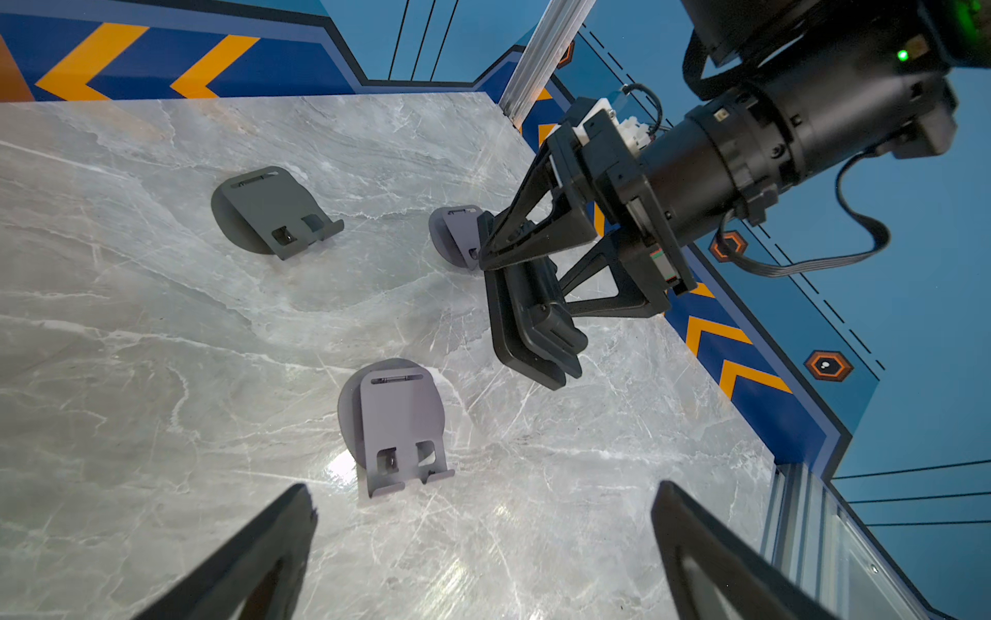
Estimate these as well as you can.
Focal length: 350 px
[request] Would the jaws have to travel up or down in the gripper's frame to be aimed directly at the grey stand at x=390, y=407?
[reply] down
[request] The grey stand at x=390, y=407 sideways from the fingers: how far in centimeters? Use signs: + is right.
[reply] -7.0
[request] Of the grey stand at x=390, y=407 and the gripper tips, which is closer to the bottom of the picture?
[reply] the gripper tips
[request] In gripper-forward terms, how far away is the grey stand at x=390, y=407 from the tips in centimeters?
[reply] 13.7
